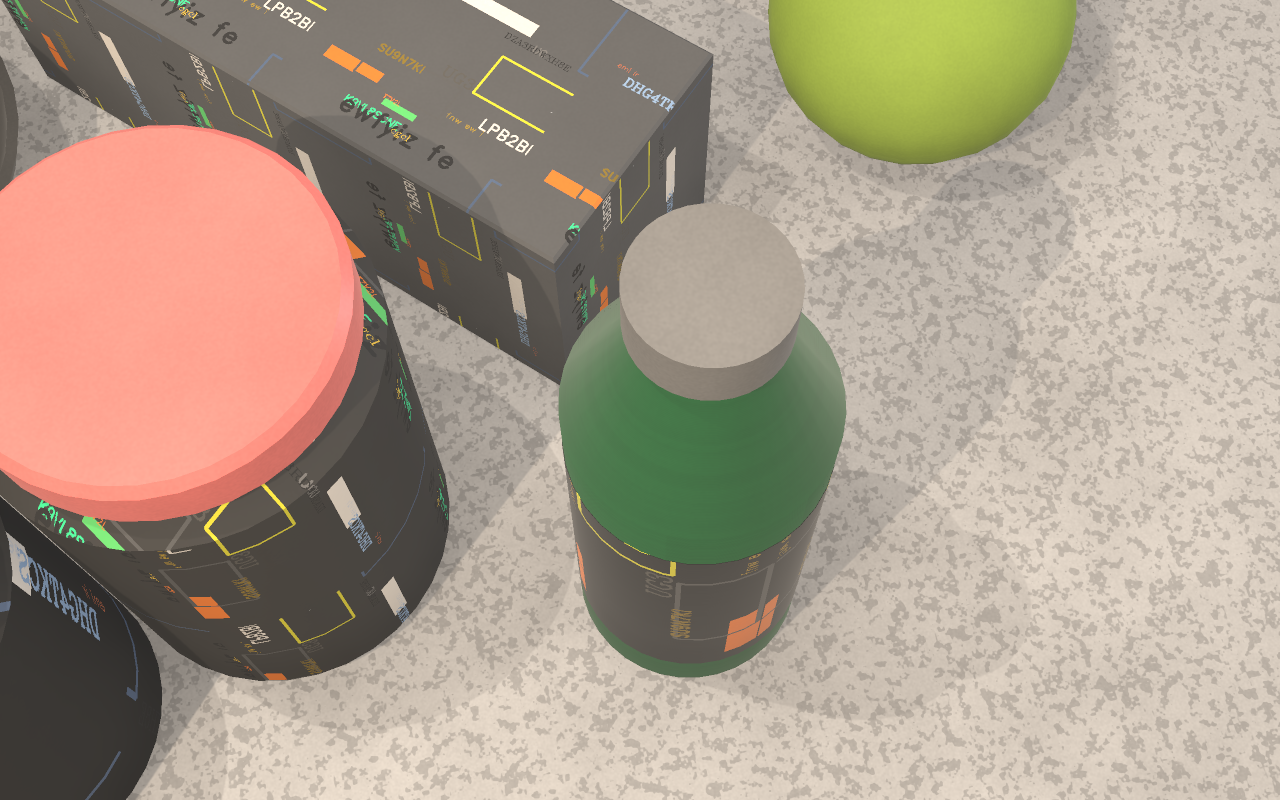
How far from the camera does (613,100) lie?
1.200 feet

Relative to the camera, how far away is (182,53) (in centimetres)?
37.7

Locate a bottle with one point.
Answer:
[699,442]

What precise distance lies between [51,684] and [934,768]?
0.20m

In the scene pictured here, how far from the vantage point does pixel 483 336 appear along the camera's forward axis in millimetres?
419

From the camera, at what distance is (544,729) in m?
0.38

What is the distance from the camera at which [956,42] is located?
0.38 metres

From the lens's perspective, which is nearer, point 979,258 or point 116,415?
point 116,415

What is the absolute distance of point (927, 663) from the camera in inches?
15.21

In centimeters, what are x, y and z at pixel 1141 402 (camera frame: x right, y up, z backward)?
(13.4, -0.1, -41.4)

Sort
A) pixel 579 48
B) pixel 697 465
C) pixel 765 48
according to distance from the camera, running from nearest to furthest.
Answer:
pixel 697 465, pixel 579 48, pixel 765 48

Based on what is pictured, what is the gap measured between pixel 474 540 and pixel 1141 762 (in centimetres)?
17.4

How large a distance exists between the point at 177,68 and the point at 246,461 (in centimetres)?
15.6

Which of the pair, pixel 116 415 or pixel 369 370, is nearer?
pixel 116 415

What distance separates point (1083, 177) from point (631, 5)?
0.14 m

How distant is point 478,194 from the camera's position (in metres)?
0.36

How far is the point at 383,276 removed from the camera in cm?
42.7

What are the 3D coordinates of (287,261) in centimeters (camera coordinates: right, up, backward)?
(-6.5, 2.5, -28.5)
